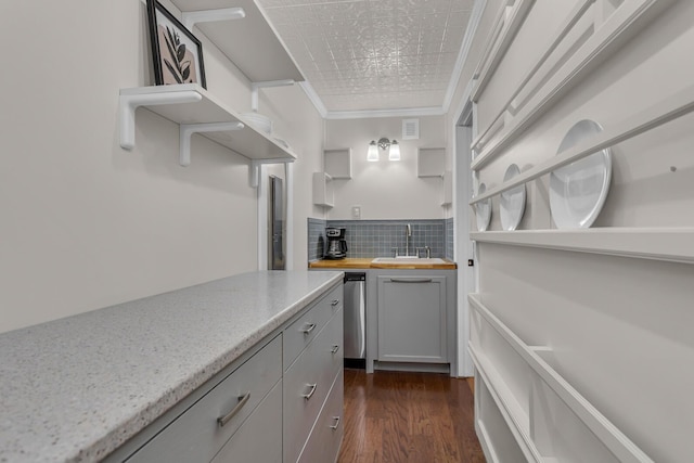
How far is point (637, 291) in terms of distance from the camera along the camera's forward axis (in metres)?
0.60

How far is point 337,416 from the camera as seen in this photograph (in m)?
1.72

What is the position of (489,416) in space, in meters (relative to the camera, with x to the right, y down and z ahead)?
(0.67, 0.87, 1.62)

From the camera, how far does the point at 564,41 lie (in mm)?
868

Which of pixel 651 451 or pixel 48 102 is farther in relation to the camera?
pixel 48 102

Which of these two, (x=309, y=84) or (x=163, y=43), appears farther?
(x=309, y=84)

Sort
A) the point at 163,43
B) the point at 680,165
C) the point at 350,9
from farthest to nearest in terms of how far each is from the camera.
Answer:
the point at 350,9
the point at 163,43
the point at 680,165

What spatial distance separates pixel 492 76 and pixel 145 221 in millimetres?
1494

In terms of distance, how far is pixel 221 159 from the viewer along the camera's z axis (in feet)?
5.37

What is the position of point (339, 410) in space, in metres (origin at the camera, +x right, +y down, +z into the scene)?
(-0.04, 0.92, 1.78)

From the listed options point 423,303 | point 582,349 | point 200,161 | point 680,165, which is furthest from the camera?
point 423,303

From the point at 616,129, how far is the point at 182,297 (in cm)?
119

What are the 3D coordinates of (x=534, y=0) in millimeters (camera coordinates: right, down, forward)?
(519, -641, 961)

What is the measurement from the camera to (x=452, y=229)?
3.01 metres

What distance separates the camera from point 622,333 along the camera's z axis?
633 millimetres

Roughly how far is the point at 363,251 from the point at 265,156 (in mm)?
2071

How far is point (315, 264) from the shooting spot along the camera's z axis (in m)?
3.04

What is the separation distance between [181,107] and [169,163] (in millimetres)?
229

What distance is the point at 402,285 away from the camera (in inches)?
116

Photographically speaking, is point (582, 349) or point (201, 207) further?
point (201, 207)

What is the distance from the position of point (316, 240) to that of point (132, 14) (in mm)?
2386

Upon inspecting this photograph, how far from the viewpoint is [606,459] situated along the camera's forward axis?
686 millimetres

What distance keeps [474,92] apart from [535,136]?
76cm
